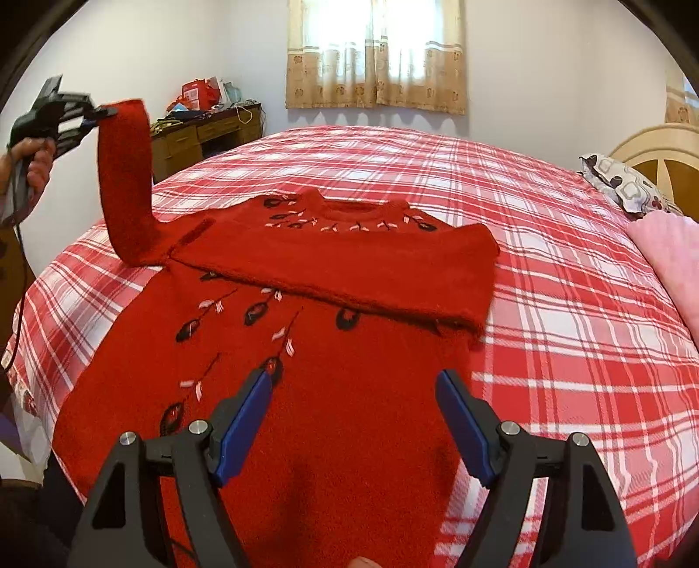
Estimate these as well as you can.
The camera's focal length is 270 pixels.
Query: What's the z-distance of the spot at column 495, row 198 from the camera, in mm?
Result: It's 448mm away.
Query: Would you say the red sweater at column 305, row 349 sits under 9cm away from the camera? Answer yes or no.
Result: no
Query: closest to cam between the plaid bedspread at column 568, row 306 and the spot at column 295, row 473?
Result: The closer one is the spot at column 295, row 473.
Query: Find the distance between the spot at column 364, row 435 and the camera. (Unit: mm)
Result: About 150mm.
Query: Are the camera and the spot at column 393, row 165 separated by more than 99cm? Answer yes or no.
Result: no
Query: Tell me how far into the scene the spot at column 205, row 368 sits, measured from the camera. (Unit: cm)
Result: The depth is 18.8cm.
